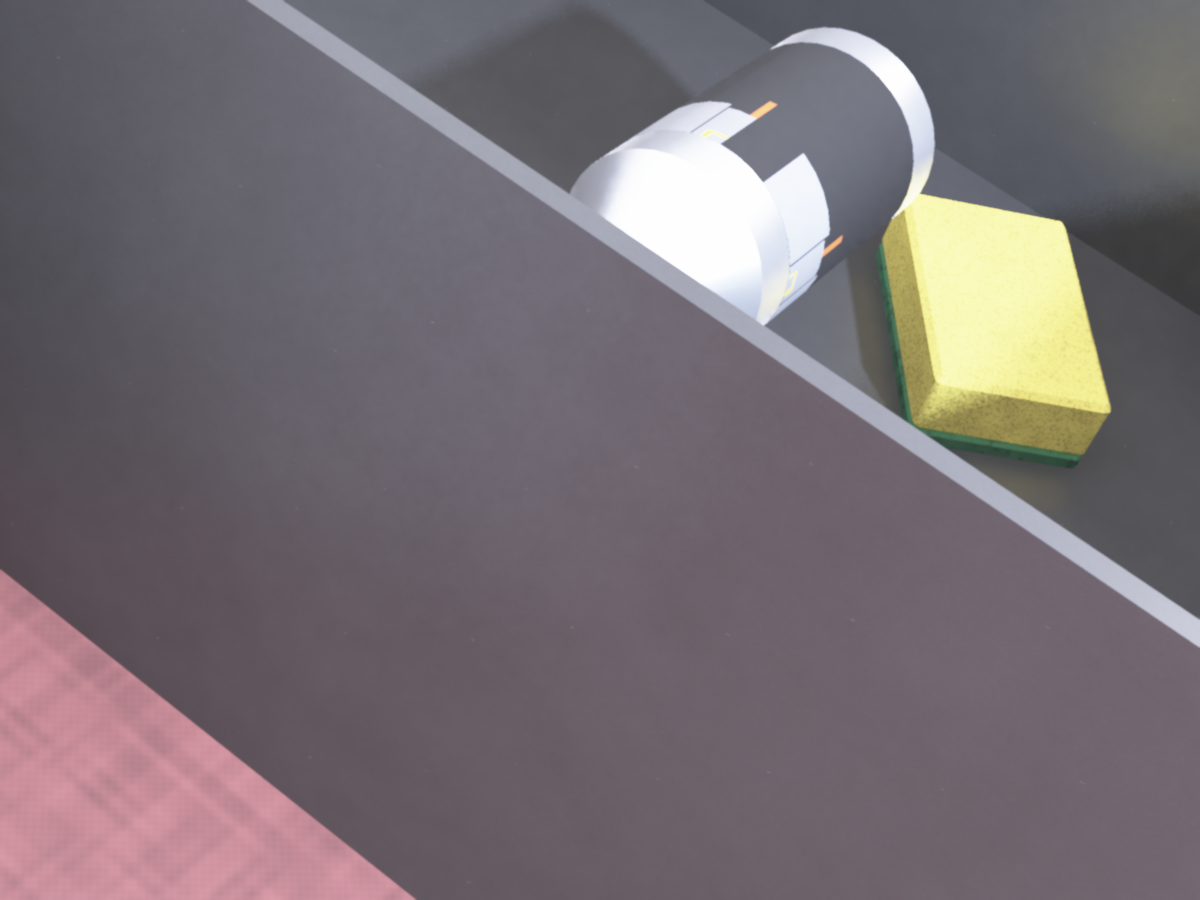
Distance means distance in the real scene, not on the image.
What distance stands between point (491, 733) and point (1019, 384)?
0.888 feet

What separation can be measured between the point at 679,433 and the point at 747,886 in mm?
115

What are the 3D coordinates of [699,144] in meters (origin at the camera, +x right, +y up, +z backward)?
(0.028, 0.085, -0.601)

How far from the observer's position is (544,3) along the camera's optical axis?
0.824m

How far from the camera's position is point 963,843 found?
1.395 feet

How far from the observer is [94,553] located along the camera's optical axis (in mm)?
555

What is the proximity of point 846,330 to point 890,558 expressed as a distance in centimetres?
34.9

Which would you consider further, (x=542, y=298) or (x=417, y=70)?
(x=417, y=70)

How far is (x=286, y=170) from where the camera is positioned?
439 mm

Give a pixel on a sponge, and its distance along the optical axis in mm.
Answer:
(990,332), 711 mm

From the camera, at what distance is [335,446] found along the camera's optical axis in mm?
475

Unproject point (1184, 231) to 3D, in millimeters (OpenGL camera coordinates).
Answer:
(211, 79, -783)

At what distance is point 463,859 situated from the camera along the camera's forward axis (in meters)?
0.529

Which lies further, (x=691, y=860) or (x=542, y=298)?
(x=691, y=860)

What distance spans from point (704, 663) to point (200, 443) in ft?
0.451

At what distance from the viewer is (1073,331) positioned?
0.723 m

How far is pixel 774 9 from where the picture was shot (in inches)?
32.93

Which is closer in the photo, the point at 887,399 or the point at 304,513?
the point at 304,513
